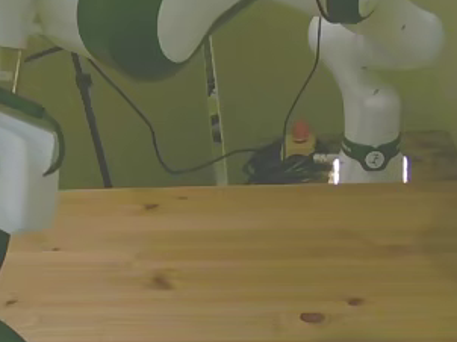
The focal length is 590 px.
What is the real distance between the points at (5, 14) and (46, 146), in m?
0.10
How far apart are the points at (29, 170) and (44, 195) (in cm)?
2.6
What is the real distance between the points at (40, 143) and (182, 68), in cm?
12.3
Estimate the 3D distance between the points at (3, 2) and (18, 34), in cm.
2.6
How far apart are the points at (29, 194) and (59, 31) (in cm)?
13.4
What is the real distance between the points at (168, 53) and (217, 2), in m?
0.07
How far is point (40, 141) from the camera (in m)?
0.41
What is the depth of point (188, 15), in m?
0.43
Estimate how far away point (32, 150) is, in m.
0.41
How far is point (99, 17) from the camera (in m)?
0.41
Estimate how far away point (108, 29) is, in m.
0.41
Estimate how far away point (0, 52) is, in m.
0.41
